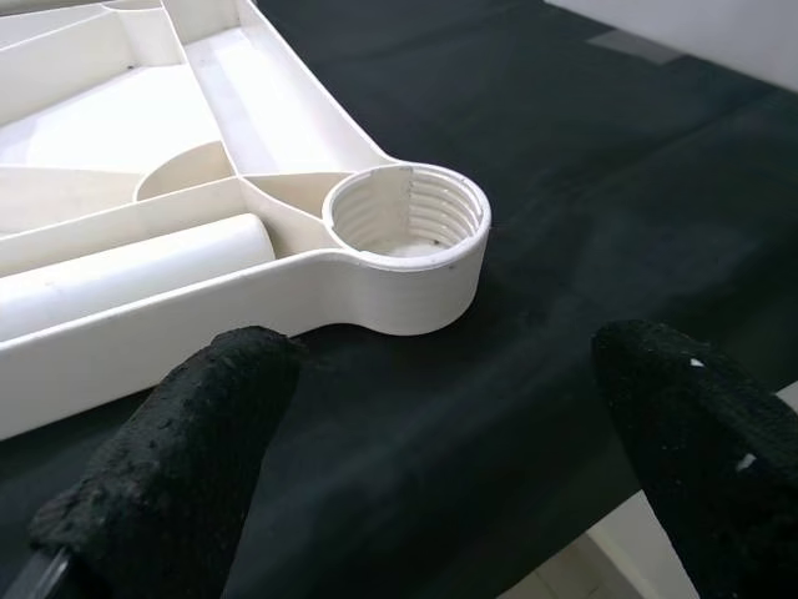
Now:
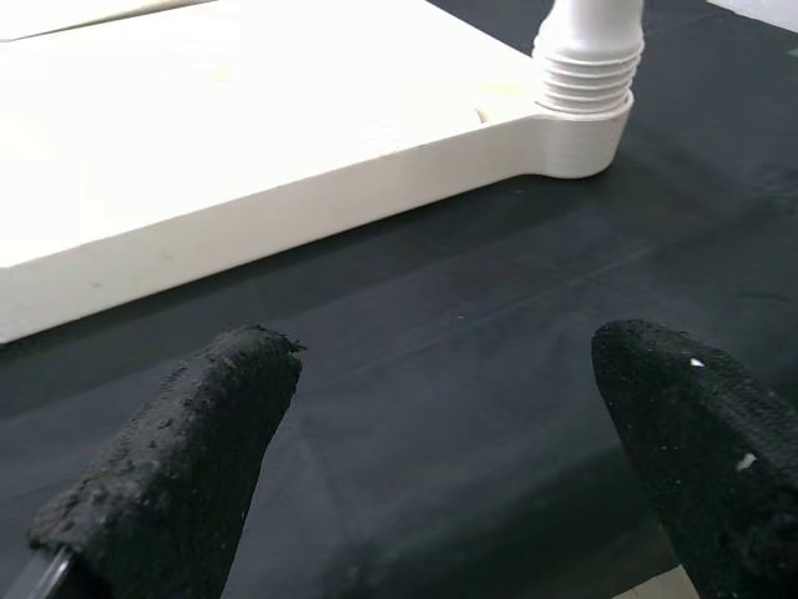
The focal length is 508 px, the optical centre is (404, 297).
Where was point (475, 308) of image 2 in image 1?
hidden
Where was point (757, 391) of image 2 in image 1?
on the gripper
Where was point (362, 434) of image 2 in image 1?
hidden
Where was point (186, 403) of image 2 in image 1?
on the gripper
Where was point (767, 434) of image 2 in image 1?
on the gripper
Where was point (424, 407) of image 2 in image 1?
hidden
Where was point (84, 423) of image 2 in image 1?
out of view
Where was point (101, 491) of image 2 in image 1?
on the gripper
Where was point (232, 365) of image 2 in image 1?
on the gripper
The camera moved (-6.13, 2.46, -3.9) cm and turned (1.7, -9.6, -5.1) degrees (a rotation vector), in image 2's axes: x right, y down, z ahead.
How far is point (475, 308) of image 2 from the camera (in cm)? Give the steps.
Match in image 1: hidden, so can't triangulate
Estimated depth ≈ 23.5 cm
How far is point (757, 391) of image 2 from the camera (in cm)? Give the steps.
Match in image 1: it moves with the camera, so can't triangulate
Estimated depth ≈ 6.9 cm
